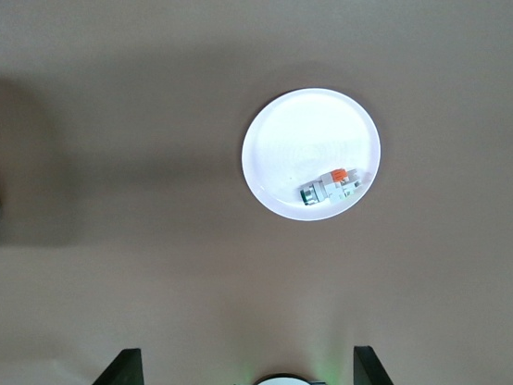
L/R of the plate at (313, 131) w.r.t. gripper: right
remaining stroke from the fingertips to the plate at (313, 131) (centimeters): 33
